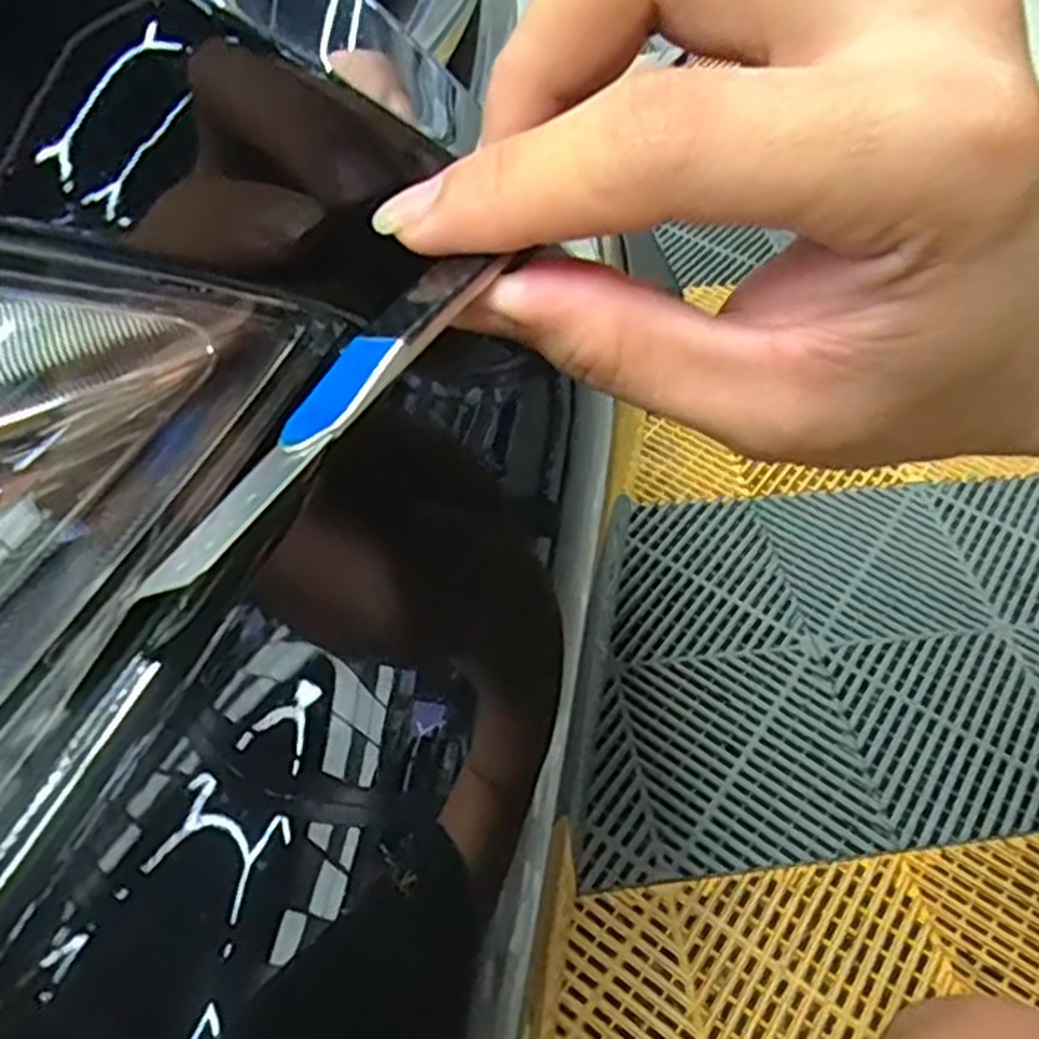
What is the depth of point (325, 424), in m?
0.127
